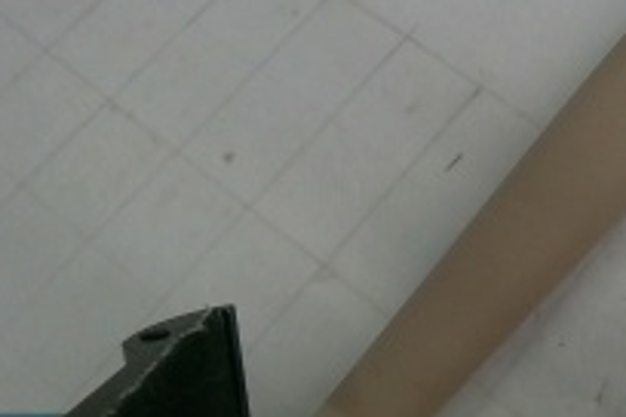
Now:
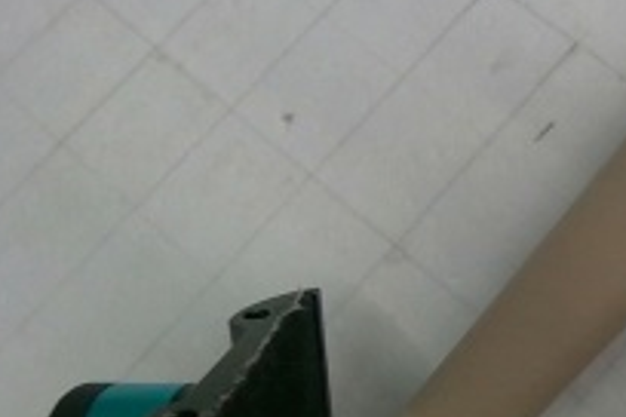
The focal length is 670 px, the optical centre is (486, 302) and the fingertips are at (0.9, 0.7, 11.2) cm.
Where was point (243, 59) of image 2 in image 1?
[188, 108]
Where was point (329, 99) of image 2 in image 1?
[265, 140]
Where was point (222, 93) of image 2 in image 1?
[169, 137]
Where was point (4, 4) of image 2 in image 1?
out of view
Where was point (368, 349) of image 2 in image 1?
[300, 357]
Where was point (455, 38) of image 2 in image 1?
[375, 85]
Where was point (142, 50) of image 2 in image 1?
[96, 102]
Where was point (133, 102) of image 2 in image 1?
[88, 148]
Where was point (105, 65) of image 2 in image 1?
[63, 116]
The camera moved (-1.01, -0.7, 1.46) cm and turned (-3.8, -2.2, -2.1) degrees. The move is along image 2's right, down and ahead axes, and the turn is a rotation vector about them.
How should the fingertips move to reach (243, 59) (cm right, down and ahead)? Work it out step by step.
Same point in image 1: (188, 108)
Lens distortion: small
Without the rotation = (188, 108) rotated by (3.8, 2.2, 2.1) degrees = (220, 52)
Shift in x = 220 - 243 = -23 px
Pixels from centre = 220 - 486 = -266 px
Depth = (focal length * move right - pixels from centre * move ahead) / shift = (670 * (-1.01) - (-266) * 1.46) / (-23) = (-676.7 - (-388.36)) / (-23) = -288.34 / (-23) = 12.5 cm
Right of the camera = (x - centre x) * depth / focal length = (243 - 486) * 12.5 / 670 = -4.5 cm
Down from the camera = (y - centre y) * depth / focal length = (59 - 302) * 12.5 / 670 = -4.5 cm
Offset = (right, down, depth) - fingertips = (-4.5, -4.5, 12.5) - (0.9, 0.7, 11.2) = (-5.4, -5.2, 1.3) cm
Between the fingers? no
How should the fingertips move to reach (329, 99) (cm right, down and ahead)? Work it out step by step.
Same point in image 1: (265, 140)
Lens distortion: small
Without the rotation = (265, 140) rotated by (3.8, 2.2, 2.1) degrees = (296, 87)
Shift in x = 296 - 329 = -33 px
Pixels from centre = 296 - 486 = -190 px
Depth = (focal length * move right - pixels from centre * move ahead) / shift = (670 * (-1.01) - (-190) * 1.46) / (-33) = (-676.7 - (-277.4)) / (-33) = -399.3 / (-33) = 12.1 cm
Right of the camera = (x - centre x) * depth / focal length = (329 - 486) * 12.1 / 670 = -2.8 cm
Down from the camera = (y - centre y) * depth / focal length = (99 - 302) * 12.1 / 670 = -3.7 cm
Offset = (right, down, depth) - fingertips = (-2.8, -3.7, 12.1) - (0.9, 0.7, 11.2) = (-3.7, -4.4, 0.9) cm
Between the fingers? no
